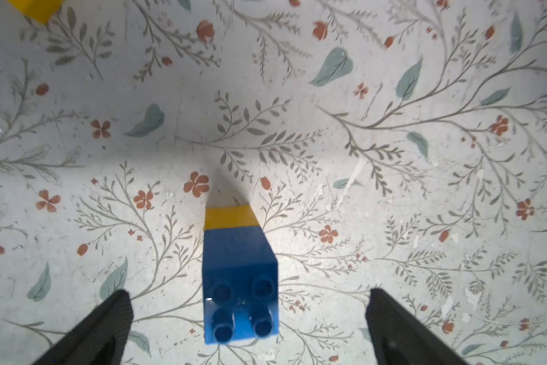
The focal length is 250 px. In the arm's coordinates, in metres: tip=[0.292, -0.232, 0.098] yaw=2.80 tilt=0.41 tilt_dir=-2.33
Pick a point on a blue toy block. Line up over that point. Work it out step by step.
Blue toy block: at (241, 315)
Spot straight below the gripper: (245, 294)
Offset right in the image ~ -0.002 m
Offset up in the image ~ -0.008 m
Image right, in the arm's axes = (cos(yaw), sin(yaw)) = (cos(2.80), sin(2.80)) = (-0.942, 0.335)
Image up, in the arm's axes = (-sin(yaw), cos(yaw)) = (-0.335, -0.942)
Move = offset right * image right + offset up * image up = -0.002 * (-0.942, 0.335) + (-0.008) * (-0.335, -0.942) = (0.005, 0.007) m
New position = tip + move = (0.292, -0.232) + (0.005, 0.007) = (0.297, -0.225) m
Distance to move = sqrt(0.005**2 + 0.007**2) = 0.009 m
Lined up before moving (within 0.02 m)? 0.009 < 0.02, so yes
